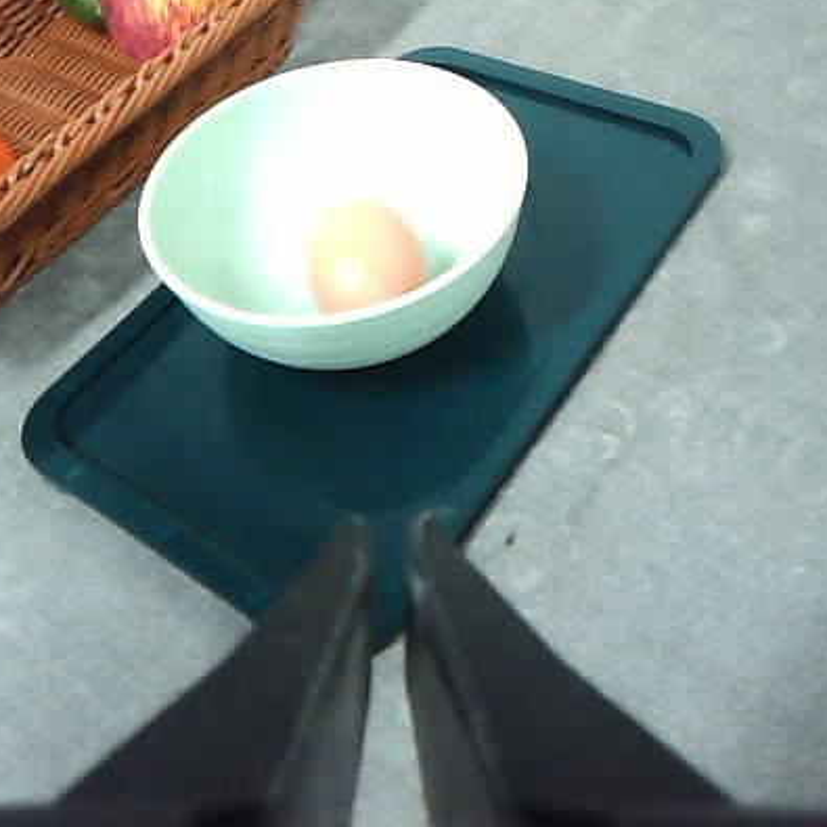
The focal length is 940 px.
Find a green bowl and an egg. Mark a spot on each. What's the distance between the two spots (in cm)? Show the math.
Green bowl: pixel (442, 137), depth ≈ 35.7 cm
Egg: pixel (365, 256), depth ≈ 33.5 cm
Gap across the image ≈ 5.5 cm
Depth gap = 35.7 − 33.5 = 2.2 cm
Straight-line distance = √(gap across the image² + depth gap²) = √(5.5² + 2.2²) = 5.9 cm
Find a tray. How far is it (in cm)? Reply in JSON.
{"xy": [620, 160], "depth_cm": 39.2}
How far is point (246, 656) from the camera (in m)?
0.09
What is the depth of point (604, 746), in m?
0.07
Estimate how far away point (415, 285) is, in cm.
33.0
